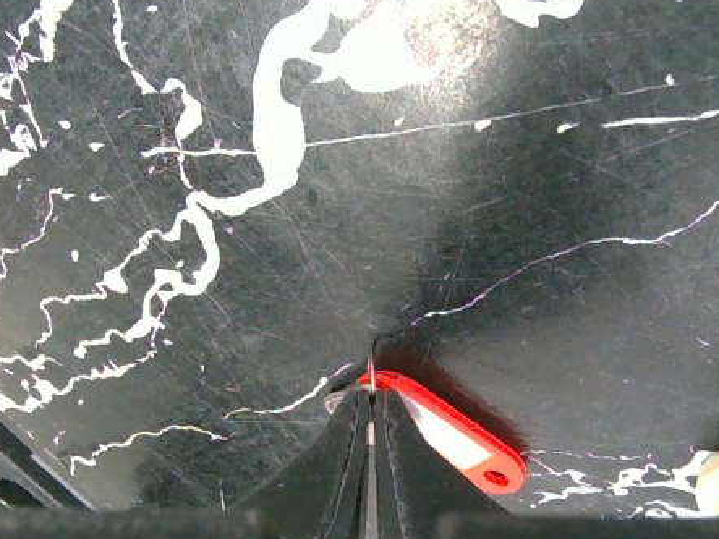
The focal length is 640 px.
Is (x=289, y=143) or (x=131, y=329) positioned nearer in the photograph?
(x=289, y=143)

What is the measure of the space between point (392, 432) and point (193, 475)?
0.417 feet

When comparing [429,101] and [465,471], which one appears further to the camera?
[465,471]

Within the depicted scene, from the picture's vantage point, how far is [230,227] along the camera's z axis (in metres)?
0.148

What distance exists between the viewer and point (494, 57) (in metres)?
0.108

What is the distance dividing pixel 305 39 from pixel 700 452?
12.0 centimetres

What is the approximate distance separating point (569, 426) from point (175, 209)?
105 millimetres

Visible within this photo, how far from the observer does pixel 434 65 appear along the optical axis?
112mm

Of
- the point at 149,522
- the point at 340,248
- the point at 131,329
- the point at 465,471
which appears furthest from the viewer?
the point at 131,329

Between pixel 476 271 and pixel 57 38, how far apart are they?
99 millimetres

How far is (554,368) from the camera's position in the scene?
0.138m

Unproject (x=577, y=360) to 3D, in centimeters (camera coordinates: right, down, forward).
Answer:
(4.7, 2.0, 13.5)

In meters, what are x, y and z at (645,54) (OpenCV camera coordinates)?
(0.045, -0.033, 0.100)

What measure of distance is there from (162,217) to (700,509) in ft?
0.467

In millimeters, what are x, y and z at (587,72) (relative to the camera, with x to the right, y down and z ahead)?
(37, -32, 104)

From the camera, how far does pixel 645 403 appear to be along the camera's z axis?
13.4 centimetres

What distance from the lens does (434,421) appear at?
0.154 m

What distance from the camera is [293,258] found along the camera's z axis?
0.146m

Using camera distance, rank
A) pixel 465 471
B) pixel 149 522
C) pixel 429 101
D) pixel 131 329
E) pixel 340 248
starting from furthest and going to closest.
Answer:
pixel 131 329
pixel 465 471
pixel 340 248
pixel 429 101
pixel 149 522

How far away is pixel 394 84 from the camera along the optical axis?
0.117 meters

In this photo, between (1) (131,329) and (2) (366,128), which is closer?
(2) (366,128)

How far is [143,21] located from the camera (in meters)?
0.128

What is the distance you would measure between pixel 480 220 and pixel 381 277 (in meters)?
0.027
